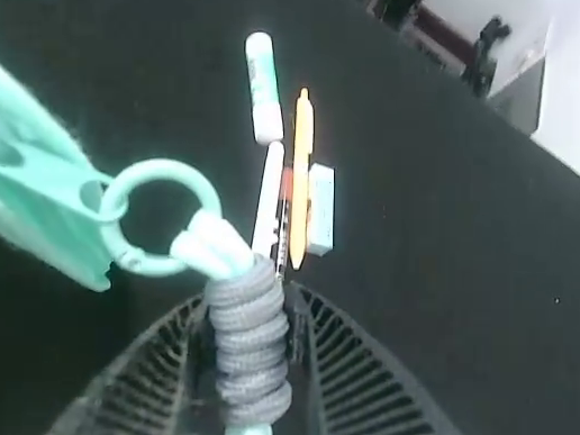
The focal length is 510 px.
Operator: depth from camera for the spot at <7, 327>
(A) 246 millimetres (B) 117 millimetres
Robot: (A) 246 millimetres
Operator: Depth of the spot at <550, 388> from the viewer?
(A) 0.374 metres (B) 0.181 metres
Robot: (A) 0.374 metres
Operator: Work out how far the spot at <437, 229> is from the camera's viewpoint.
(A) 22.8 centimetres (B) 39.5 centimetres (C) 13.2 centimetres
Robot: (B) 39.5 centimetres
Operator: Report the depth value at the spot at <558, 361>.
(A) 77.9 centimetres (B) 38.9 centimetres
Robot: (B) 38.9 centimetres
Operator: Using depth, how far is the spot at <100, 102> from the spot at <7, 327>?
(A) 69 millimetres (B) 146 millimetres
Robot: (B) 146 millimetres
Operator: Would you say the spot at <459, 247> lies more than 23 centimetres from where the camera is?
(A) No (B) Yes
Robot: (B) Yes
